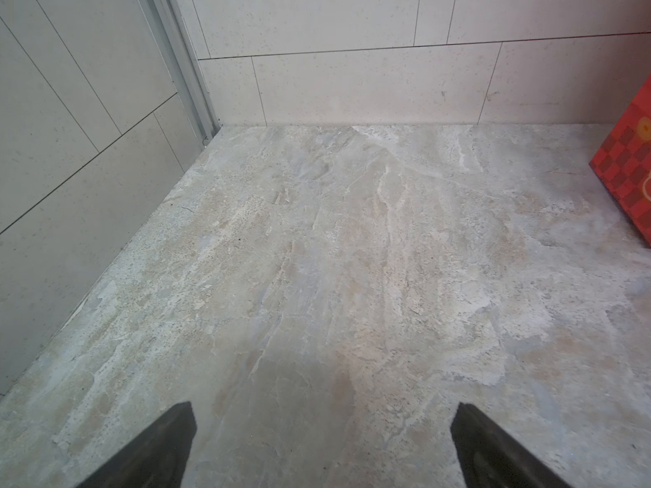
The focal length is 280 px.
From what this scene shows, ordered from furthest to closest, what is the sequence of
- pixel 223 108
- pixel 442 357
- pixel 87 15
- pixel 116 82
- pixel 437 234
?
pixel 223 108 → pixel 116 82 → pixel 87 15 → pixel 437 234 → pixel 442 357

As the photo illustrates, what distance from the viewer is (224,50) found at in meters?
0.381

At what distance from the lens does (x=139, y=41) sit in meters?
0.304

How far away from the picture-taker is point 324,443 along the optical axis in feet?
0.477

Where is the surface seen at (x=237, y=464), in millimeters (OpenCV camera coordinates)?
(-46, 108, 140)

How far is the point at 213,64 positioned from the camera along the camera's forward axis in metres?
0.390

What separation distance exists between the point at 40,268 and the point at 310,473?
0.257 metres

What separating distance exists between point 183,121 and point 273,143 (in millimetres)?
116

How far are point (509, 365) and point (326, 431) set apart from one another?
0.373ft

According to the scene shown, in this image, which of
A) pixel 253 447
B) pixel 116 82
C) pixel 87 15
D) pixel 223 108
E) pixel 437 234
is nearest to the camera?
pixel 253 447

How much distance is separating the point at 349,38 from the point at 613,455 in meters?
0.410

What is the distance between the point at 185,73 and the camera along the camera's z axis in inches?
13.94

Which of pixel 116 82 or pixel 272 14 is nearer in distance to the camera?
pixel 116 82

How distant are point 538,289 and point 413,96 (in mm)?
283

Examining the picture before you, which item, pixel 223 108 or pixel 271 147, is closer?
pixel 271 147

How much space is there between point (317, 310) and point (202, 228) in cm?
14.7

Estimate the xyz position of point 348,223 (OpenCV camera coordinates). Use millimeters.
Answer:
(21, -17, 250)

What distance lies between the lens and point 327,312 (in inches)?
7.68

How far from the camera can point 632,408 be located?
142mm

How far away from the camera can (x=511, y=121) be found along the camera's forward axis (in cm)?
36.5

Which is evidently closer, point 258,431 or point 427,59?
point 258,431

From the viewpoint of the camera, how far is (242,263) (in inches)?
9.15

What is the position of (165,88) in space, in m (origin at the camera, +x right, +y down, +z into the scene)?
(-0.190, -0.172, 0.333)
